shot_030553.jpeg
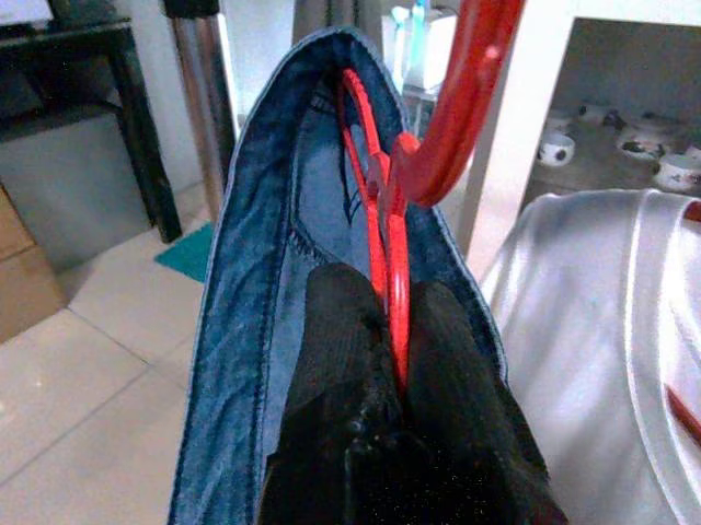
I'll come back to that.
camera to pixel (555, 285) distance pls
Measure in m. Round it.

about 0.29 m

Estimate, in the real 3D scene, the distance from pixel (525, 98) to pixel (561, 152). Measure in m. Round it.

about 0.11 m

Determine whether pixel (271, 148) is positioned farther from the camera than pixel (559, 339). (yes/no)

no

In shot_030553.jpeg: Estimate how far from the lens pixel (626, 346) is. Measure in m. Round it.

about 0.24 m

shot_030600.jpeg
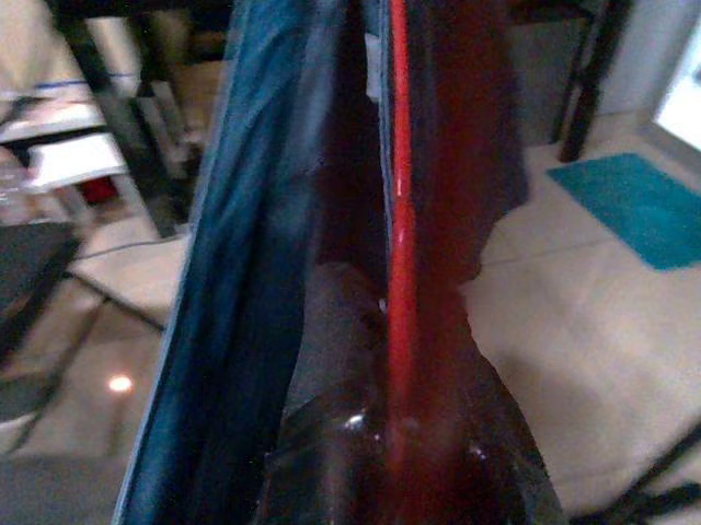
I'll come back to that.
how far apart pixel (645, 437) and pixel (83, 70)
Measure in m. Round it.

about 1.33 m

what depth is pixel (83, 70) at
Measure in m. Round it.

about 0.93 m

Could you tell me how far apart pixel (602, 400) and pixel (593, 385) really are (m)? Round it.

about 0.03 m

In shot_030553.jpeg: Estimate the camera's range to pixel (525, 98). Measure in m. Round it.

about 0.58 m

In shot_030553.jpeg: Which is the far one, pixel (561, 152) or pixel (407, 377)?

pixel (561, 152)

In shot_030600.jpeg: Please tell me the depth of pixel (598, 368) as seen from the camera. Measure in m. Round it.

about 0.87 m

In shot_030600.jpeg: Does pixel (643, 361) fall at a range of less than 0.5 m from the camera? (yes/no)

no

